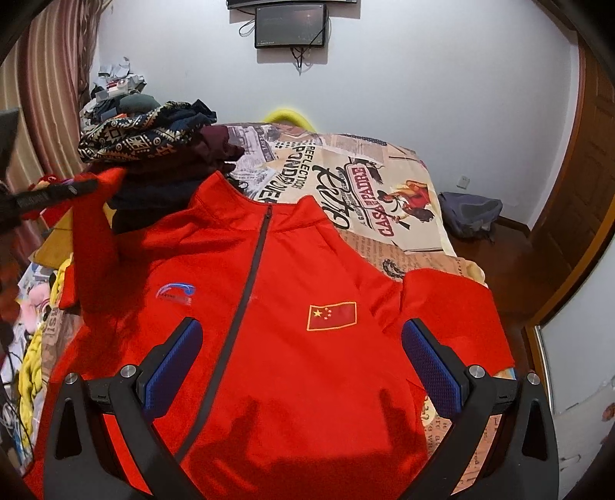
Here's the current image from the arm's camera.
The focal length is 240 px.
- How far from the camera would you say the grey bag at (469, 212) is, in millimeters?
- 1122 millimeters
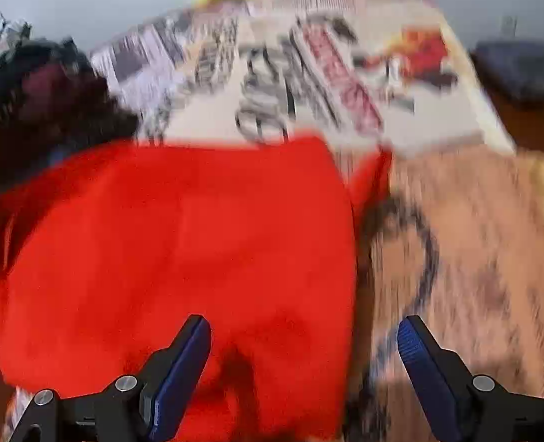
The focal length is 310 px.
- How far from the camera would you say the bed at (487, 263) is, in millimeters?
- 148 millimeters
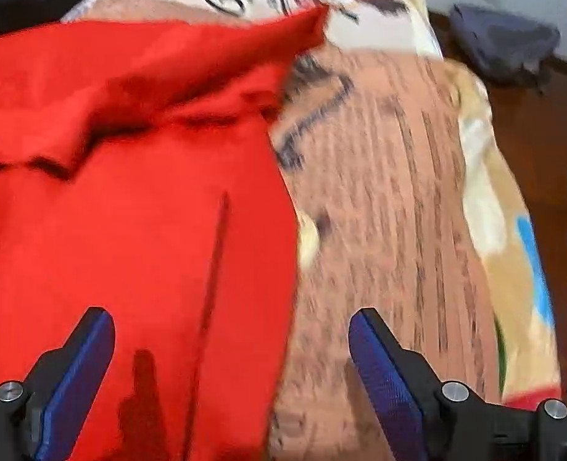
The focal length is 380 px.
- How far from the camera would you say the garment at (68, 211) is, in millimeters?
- 180 millimeters
